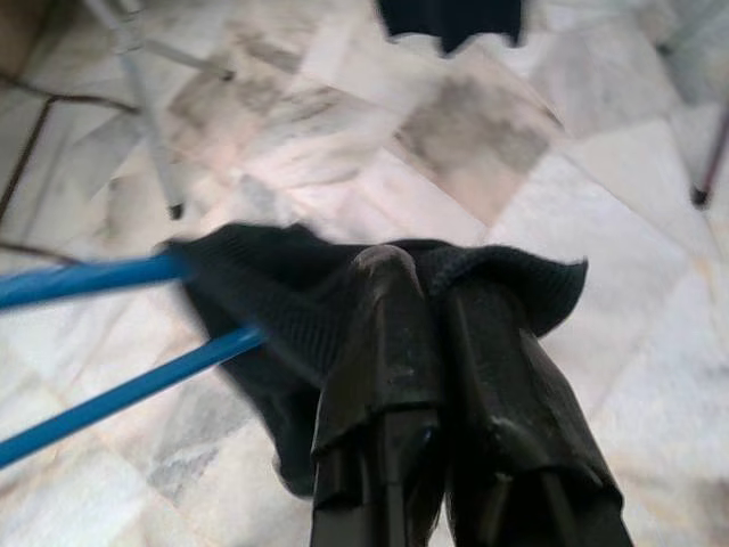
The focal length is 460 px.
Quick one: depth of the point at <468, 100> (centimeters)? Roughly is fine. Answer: 103 centimeters
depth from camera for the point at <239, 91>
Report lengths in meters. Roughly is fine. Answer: 1.19 meters
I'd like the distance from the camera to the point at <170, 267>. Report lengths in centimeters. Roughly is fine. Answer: 12 centimeters
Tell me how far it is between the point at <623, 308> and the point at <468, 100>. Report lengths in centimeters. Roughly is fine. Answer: 55 centimeters
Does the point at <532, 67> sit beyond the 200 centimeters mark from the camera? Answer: no
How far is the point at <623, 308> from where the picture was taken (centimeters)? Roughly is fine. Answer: 78 centimeters
